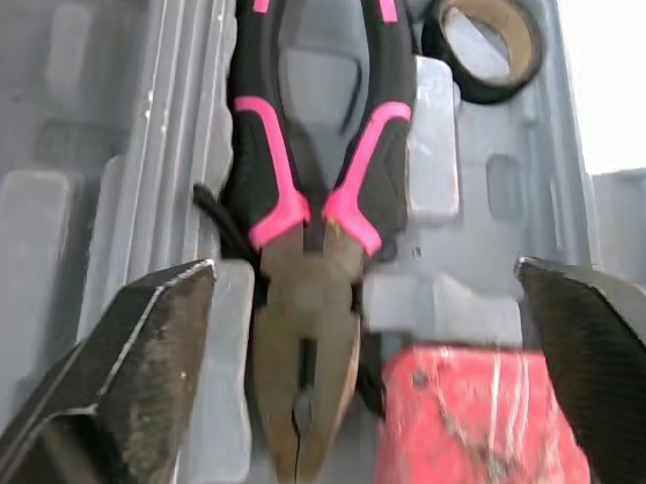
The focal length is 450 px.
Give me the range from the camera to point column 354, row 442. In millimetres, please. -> 115
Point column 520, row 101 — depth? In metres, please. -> 0.153
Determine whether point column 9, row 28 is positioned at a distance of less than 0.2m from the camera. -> Yes.
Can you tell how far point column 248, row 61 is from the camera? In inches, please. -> 5.1
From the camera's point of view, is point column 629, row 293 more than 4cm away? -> Yes.
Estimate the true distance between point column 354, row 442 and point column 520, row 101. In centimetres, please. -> 12.1
